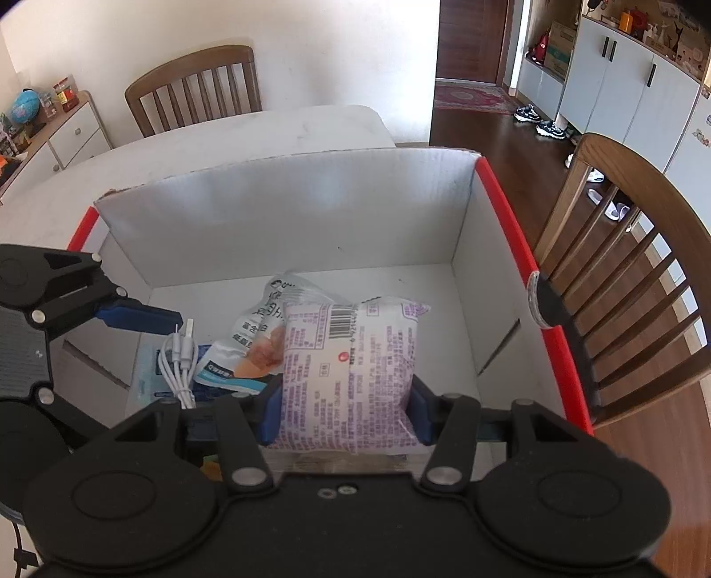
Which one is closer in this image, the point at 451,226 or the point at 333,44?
the point at 451,226

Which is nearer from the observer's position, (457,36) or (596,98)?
(596,98)

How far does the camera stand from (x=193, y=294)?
266 millimetres

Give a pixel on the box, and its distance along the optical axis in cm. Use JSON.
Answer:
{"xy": [289, 213], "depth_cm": 22.0}

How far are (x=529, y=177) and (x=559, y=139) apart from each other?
0.69 meters

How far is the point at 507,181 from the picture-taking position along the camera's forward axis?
1.53m

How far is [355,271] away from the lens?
0.884ft

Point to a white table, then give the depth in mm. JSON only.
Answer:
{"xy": [221, 142], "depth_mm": 412}

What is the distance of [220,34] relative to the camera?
75.2 centimetres

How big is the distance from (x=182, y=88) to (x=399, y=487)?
1.25 metres

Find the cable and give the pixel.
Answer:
[177,364]

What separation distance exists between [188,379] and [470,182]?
0.21 meters

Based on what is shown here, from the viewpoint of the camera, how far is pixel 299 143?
391 mm

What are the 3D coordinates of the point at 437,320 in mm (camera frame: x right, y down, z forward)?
(66, 12, 243)

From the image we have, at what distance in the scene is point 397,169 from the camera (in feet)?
0.63

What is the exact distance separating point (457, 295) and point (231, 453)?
22.4 centimetres

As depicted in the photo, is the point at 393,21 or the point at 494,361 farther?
the point at 393,21

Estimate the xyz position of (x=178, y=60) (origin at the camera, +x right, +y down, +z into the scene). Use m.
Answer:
(-0.543, -0.779, 0.741)

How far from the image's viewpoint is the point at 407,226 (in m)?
0.23

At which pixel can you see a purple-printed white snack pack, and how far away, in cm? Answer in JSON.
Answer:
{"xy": [350, 378], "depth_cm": 12.3}

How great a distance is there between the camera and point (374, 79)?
958 mm
